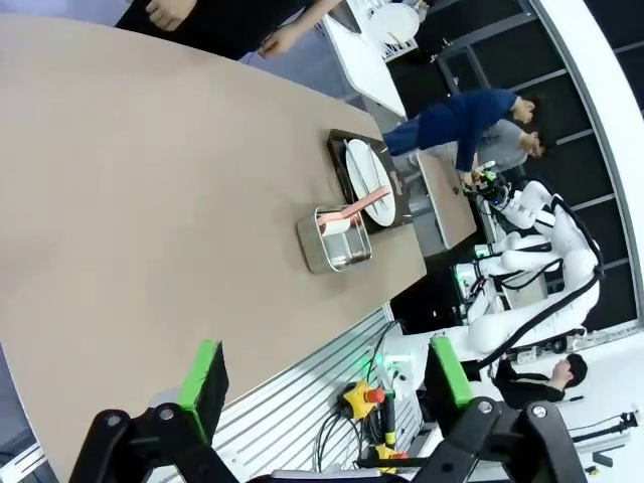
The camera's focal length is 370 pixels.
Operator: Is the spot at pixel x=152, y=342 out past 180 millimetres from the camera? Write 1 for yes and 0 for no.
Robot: 1
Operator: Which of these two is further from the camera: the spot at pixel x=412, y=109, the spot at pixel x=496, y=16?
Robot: The spot at pixel x=412, y=109
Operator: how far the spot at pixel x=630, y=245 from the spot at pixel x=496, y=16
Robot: 3358 millimetres
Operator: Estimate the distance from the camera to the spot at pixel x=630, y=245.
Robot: 3294 millimetres
